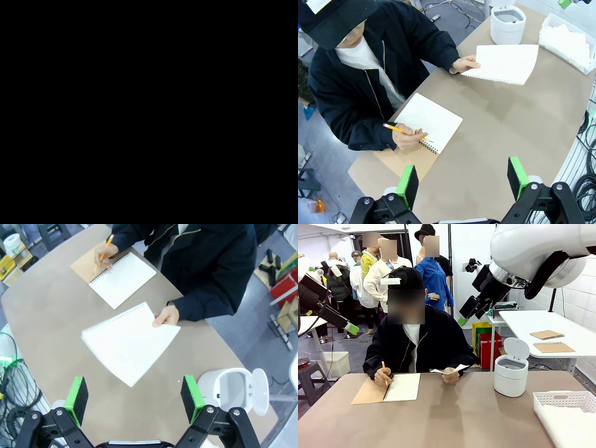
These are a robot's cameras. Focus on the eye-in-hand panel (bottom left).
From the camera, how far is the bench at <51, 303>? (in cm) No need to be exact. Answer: 55cm.
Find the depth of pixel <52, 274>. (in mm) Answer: 574mm.
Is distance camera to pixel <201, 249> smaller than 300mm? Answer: Nope.
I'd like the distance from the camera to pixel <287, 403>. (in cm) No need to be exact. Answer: 139cm.
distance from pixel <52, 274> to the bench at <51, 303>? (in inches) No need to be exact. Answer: 5in.
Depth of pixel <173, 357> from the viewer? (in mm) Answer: 532mm.
